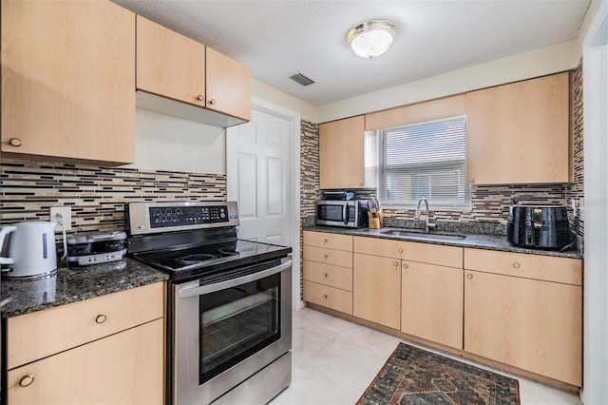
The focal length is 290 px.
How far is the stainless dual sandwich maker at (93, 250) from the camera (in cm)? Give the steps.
Edge pixels: (66, 250), (127, 246)
Physical span ≈ 30.1 cm
Apparent span = √((127 − 66)² + (250 − 246)²) = 61 px
Distance = focal length × physical span / apparent span = 290 × 30.1 / 61 = 143.1 cm
